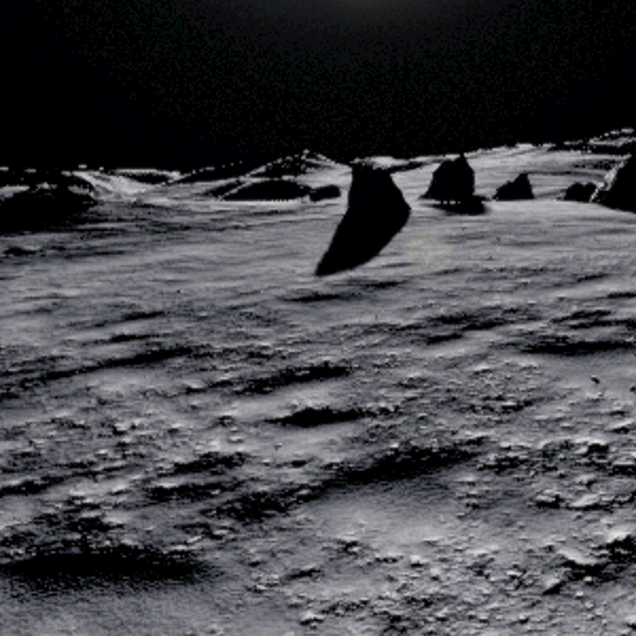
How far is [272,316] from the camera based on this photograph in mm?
8502

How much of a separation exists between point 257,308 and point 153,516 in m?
5.20

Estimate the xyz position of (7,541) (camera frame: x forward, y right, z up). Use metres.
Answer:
(4.02, -1.66, -1.26)

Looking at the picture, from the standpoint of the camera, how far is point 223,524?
12.3 ft

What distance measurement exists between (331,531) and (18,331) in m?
7.37

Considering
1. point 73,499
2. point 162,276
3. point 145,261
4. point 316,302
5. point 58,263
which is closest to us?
point 73,499

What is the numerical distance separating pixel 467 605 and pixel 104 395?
4.51m

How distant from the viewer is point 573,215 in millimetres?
15222

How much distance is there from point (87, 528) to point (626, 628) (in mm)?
2935

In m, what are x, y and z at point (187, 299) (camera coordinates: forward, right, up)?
(10.16, -1.73, 0.20)

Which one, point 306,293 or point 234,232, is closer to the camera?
point 306,293

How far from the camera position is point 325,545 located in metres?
3.33

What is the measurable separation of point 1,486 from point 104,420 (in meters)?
1.05

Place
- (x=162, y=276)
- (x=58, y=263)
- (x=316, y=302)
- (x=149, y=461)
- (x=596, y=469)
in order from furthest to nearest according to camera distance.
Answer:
(x=58, y=263) → (x=162, y=276) → (x=316, y=302) → (x=149, y=461) → (x=596, y=469)

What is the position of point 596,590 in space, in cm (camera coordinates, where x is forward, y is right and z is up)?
(256, 116, -114)

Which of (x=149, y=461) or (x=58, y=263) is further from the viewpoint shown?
(x=58, y=263)

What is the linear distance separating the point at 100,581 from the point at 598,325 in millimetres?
4809

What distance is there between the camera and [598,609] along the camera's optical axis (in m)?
2.45

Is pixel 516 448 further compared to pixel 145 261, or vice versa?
pixel 145 261

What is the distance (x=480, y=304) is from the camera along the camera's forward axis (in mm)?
7663

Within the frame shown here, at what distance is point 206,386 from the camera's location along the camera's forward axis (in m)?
6.21

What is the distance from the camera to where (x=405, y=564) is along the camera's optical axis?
3.02m

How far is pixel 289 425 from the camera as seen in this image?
16.4ft
